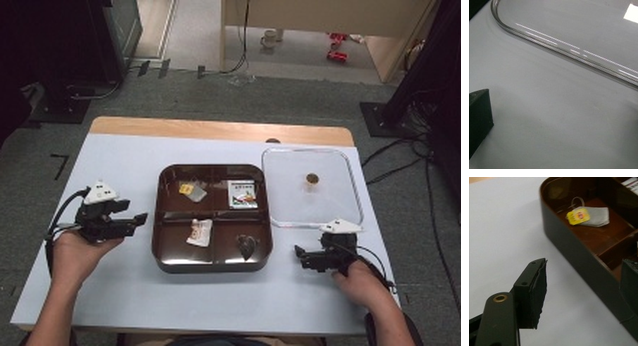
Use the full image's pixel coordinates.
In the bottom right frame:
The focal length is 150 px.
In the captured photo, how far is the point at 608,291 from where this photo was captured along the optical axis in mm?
149

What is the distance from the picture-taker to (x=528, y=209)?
0.259 m

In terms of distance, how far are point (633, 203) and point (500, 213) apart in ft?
0.681

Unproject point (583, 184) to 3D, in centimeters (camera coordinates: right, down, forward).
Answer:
(5.0, -12.6, 24.8)

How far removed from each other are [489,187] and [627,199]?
23.9 cm

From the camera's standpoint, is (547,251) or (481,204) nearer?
(547,251)

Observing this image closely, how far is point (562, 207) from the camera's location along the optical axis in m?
0.255

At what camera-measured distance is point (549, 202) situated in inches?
9.11

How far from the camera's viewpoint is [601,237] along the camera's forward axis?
0.226 m

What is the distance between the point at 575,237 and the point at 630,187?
21.1cm

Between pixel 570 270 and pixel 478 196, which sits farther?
pixel 478 196

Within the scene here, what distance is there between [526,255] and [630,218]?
17.1 centimetres

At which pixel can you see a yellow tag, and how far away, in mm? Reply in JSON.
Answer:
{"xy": [578, 216], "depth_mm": 241}

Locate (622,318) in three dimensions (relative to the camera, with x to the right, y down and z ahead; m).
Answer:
(0.073, 0.061, 0.155)

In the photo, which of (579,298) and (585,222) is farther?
(585,222)

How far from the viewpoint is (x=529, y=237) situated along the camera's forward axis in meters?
0.230

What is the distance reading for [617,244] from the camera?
0.163 m

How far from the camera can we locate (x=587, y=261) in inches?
6.23
